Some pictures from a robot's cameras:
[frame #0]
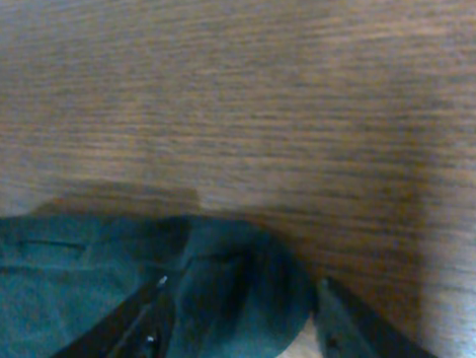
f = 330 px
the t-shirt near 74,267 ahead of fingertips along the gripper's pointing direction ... 0.04 m.
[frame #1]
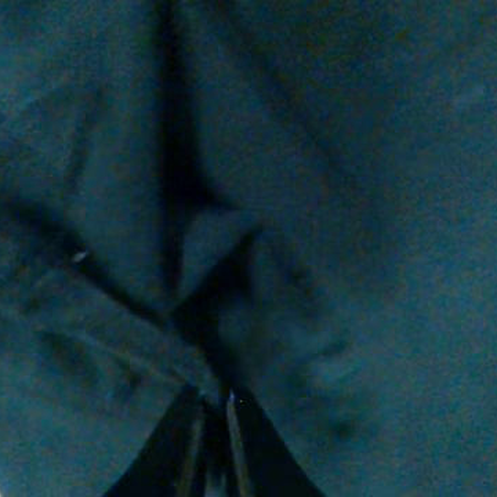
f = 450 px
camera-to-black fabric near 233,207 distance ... 0.12 m.
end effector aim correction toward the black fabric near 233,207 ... Right: 0.01 m / up: 0.03 m.
